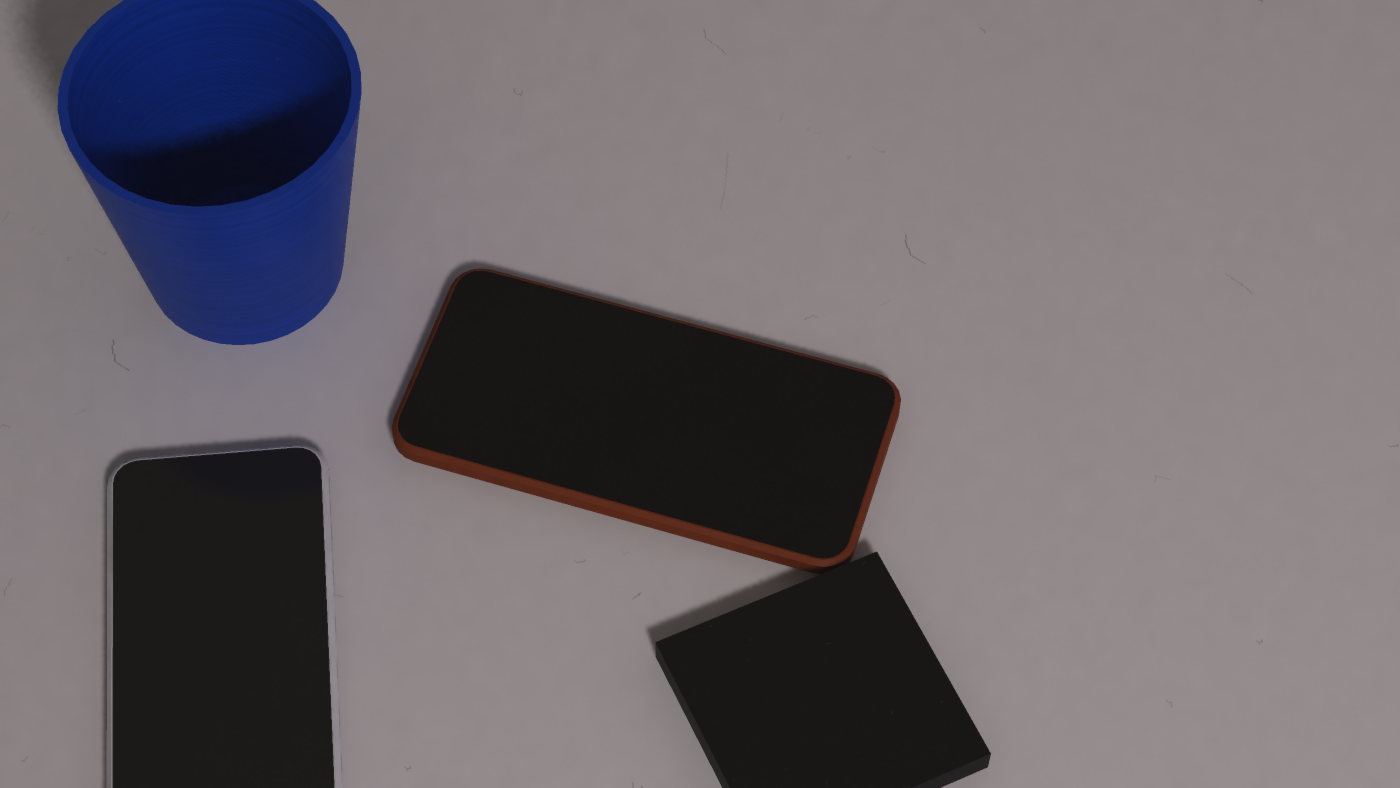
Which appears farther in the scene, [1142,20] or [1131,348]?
[1142,20]

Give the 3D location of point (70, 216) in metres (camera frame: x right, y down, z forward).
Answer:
(-0.208, -0.059, 0.983)

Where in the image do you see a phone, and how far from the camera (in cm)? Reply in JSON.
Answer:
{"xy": [649, 420], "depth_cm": 93.5}

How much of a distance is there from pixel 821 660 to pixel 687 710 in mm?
43

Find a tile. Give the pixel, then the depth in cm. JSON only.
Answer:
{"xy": [823, 690], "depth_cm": 88.5}

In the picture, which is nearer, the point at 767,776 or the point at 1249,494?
the point at 767,776

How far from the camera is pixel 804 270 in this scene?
97.5 centimetres

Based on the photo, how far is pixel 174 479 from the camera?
92.2cm

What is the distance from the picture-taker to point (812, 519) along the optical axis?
917mm

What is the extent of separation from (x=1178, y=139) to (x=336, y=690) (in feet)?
1.122

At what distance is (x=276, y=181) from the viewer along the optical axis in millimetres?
983

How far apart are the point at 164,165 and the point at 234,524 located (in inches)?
5.02

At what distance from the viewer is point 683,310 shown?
96.7 centimetres

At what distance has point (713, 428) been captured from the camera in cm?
93.4

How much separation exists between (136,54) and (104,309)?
0.089 meters

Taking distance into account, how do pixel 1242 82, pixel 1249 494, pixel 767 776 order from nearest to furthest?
pixel 767 776 → pixel 1249 494 → pixel 1242 82

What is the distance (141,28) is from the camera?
0.922 m

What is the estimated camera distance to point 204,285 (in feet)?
3.009

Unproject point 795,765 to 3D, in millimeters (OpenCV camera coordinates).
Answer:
(28, 109, 872)
